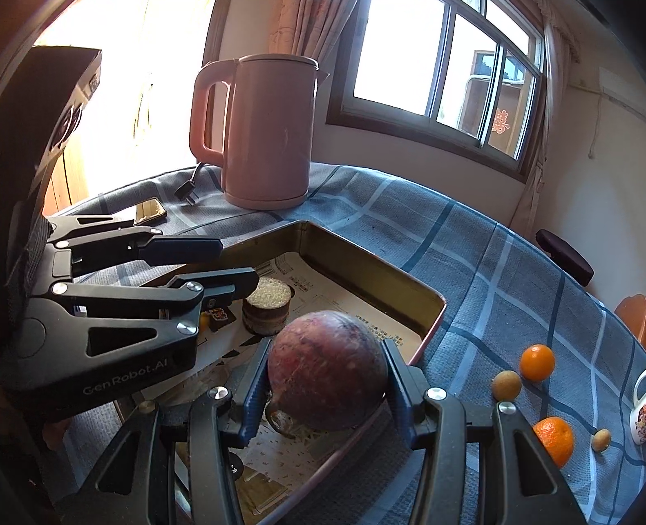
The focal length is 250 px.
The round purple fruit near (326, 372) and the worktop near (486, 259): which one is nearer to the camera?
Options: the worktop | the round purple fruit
the round purple fruit

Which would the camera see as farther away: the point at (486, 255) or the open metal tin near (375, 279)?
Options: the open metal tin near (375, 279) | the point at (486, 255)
the point at (486, 255)

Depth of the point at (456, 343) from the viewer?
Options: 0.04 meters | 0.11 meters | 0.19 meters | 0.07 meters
0.19 meters

